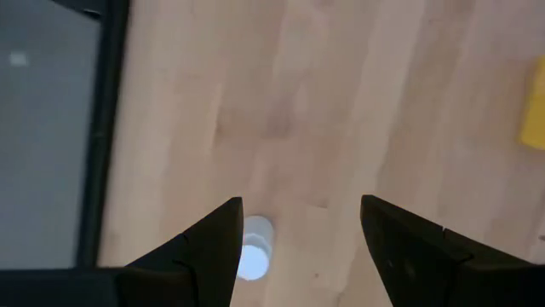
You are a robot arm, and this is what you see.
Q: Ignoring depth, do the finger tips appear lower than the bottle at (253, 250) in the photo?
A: no
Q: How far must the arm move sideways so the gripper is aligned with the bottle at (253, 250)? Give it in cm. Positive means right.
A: -3.0
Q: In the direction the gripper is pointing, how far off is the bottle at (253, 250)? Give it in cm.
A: 10.8
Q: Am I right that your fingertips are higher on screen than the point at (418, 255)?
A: yes
